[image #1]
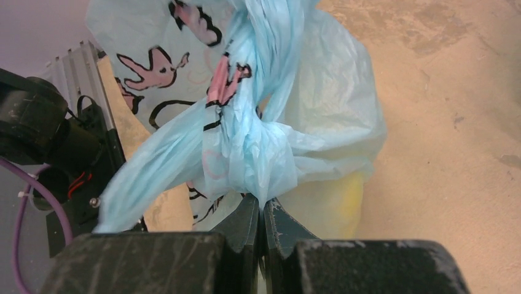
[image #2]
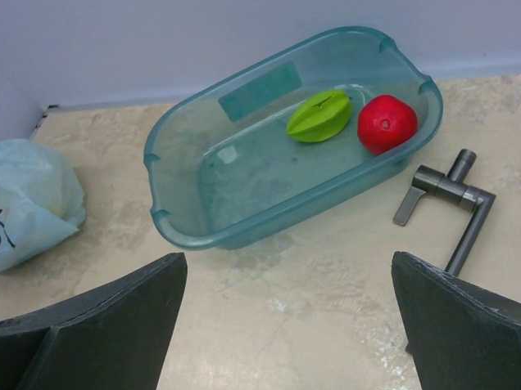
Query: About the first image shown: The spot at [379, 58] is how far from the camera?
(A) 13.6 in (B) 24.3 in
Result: (A) 13.6 in
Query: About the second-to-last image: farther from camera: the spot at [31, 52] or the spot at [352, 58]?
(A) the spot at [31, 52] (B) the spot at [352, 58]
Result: (A) the spot at [31, 52]
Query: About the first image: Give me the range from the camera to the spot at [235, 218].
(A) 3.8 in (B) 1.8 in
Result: (A) 3.8 in
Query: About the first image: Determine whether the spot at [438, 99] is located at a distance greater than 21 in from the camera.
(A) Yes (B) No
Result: (B) No
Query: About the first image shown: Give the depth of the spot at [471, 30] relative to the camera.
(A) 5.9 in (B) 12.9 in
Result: (B) 12.9 in
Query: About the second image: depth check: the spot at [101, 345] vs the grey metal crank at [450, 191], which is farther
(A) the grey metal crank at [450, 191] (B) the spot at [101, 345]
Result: (A) the grey metal crank at [450, 191]
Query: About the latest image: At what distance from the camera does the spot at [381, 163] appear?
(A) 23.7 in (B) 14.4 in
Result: (B) 14.4 in
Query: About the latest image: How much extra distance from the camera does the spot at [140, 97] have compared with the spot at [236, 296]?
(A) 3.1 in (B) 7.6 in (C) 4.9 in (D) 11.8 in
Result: (D) 11.8 in
